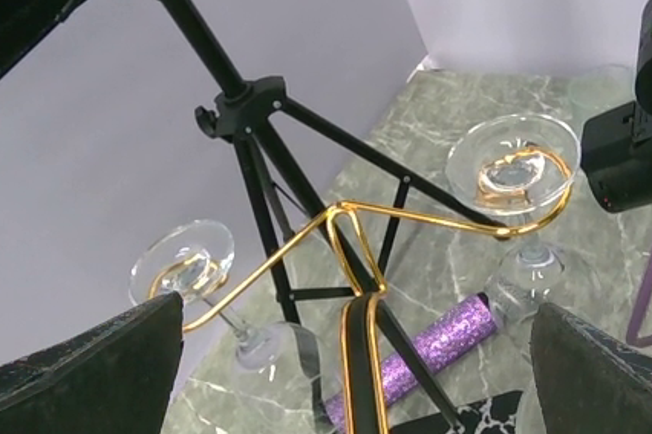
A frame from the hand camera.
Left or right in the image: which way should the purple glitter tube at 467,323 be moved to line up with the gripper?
left
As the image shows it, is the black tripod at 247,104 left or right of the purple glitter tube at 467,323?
left
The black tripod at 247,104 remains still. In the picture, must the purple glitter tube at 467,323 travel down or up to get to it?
up
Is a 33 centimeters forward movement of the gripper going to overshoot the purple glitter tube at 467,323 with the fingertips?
yes
